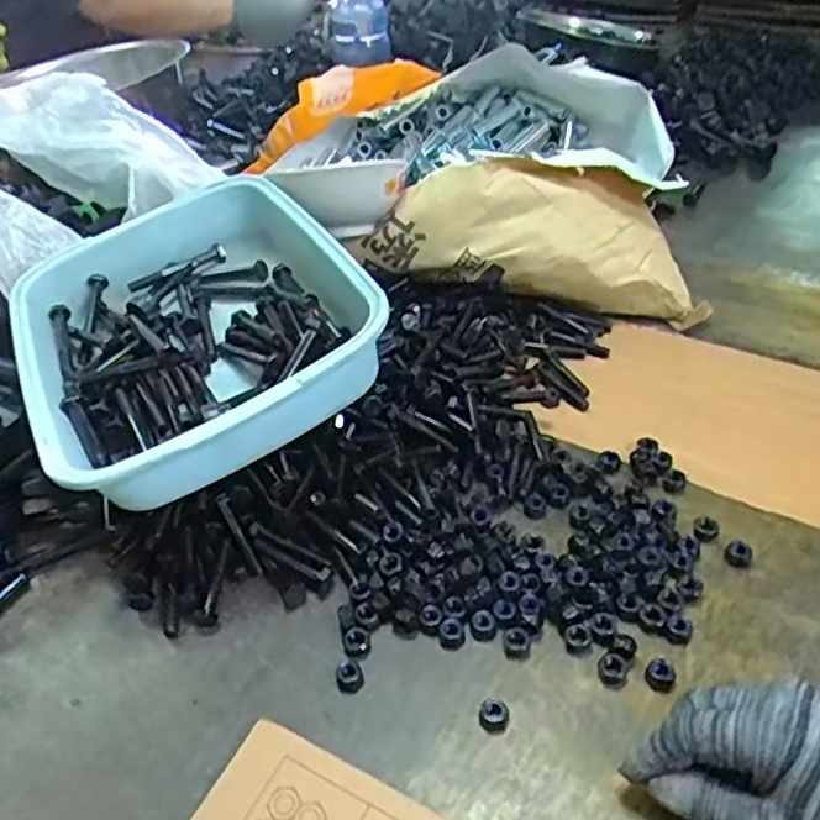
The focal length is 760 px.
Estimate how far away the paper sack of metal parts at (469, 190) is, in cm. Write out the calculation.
Opposite edges: (266, 176), (676, 262)
Real size ≈ 44.0 cm
Size in the image = sqrt((676 - 266)^2 + (262 - 176)^2) = 419 px
Depth = focal length * real size / size in the image = 760 * 44.0 / 419 = 79.8 cm
